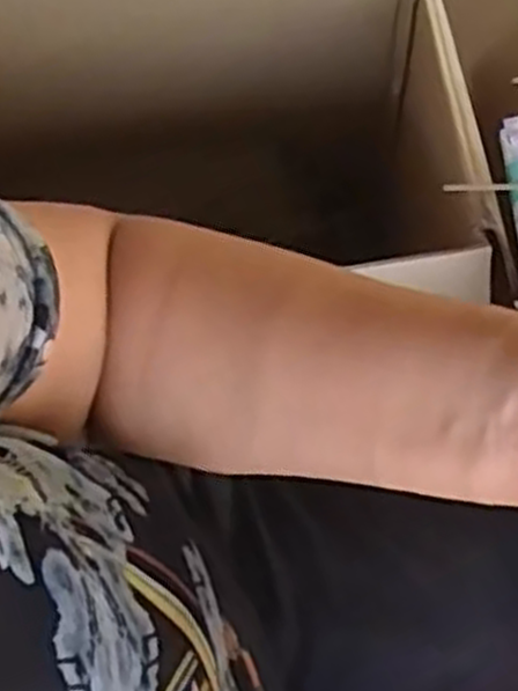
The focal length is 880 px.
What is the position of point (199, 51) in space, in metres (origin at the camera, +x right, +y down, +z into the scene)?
(-0.052, -0.253, 0.733)

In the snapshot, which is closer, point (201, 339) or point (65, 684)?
point (65, 684)

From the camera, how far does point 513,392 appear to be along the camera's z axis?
0.848 ft

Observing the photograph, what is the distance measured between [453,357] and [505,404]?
0.021m

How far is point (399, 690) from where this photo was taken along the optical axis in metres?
0.465

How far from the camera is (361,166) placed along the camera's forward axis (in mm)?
798

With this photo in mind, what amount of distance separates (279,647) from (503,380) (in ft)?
0.876

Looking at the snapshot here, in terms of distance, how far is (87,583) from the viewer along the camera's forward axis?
246mm

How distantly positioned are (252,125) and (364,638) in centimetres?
46.7

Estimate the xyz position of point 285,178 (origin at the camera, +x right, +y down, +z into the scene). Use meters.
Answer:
(0.025, -0.157, 0.812)

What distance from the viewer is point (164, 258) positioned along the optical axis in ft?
1.073

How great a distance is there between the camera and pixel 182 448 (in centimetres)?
33.5

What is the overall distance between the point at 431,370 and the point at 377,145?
1.791ft

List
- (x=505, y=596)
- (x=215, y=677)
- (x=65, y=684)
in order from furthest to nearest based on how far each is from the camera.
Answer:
1. (x=505, y=596)
2. (x=215, y=677)
3. (x=65, y=684)

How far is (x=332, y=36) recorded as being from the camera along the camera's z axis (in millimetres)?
715

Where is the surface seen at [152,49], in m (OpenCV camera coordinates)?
(-0.093, -0.255, 0.737)

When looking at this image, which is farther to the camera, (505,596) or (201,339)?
(505,596)

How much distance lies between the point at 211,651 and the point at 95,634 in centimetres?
5.8

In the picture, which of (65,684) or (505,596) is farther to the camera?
(505,596)

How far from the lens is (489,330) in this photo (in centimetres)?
27.1

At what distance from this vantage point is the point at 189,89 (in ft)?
2.515

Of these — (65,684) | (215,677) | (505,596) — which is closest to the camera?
(65,684)

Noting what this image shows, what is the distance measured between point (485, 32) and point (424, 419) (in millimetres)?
542
